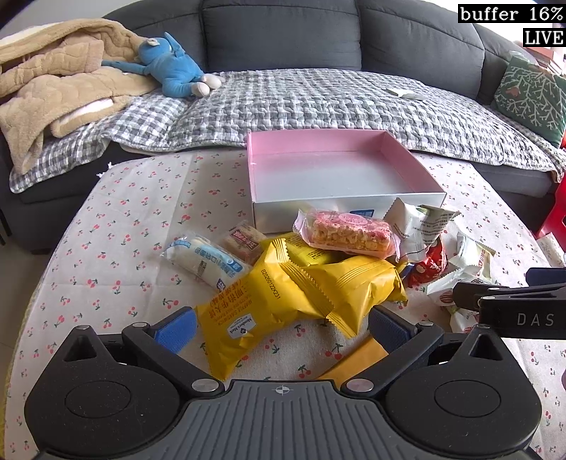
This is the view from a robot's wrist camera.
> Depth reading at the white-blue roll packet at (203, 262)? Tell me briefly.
Roughly 0.262 m.
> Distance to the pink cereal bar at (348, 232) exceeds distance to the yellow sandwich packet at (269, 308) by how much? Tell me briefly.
Something like 0.047 m.
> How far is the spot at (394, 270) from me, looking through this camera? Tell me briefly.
It's 0.223 m away.
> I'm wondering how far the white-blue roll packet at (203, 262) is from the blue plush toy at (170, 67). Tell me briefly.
0.667 m or so.
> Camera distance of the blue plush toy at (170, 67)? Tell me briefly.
Looks like 0.585 m.
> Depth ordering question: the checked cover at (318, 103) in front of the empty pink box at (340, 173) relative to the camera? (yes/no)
No
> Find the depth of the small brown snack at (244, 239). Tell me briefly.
0.284 m or so.
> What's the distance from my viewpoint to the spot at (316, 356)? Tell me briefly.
Somewhere near 0.213 m.
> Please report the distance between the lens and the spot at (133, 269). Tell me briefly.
The spot at (133, 269) sits about 0.277 m away.
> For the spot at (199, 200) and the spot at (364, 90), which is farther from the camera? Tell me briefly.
Looks like the spot at (364, 90).
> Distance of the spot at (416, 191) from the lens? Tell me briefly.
About 0.364 m from the camera.
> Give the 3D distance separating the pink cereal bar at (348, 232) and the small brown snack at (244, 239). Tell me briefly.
They're about 0.115 m apart.
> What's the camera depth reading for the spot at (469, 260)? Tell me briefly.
Somewhere near 0.258 m.
